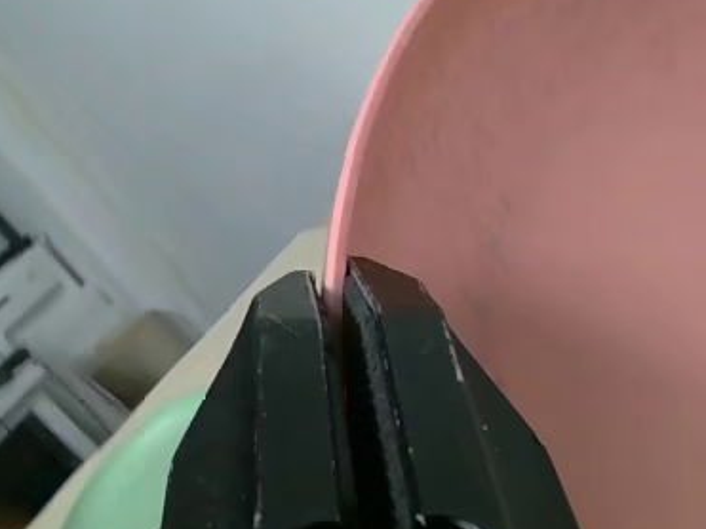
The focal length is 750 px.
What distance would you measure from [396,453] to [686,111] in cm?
12.5

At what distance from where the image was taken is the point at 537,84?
143 mm

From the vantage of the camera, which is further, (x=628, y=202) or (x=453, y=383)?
(x=628, y=202)

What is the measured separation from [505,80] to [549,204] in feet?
0.08

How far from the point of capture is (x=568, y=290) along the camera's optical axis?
142 mm

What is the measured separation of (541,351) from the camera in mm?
134

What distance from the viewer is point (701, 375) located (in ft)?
0.49

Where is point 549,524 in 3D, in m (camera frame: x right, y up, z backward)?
(0.016, -0.021, -0.064)

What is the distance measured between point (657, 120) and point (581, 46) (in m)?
0.03

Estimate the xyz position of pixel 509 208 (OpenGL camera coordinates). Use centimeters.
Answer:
(2.7, 1.0, -13.8)

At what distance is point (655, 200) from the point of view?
0.514 ft

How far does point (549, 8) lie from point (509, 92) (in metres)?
0.02

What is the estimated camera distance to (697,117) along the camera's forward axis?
164 mm

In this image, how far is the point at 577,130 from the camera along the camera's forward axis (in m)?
0.15

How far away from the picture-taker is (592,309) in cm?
14.3

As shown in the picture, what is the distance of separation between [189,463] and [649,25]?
13.4 cm

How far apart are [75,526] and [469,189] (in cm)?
65.1

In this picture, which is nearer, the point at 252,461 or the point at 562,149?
the point at 252,461

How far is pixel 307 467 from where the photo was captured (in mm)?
62

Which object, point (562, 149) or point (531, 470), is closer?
point (531, 470)

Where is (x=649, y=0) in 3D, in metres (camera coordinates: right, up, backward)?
(0.058, 0.052, -0.154)
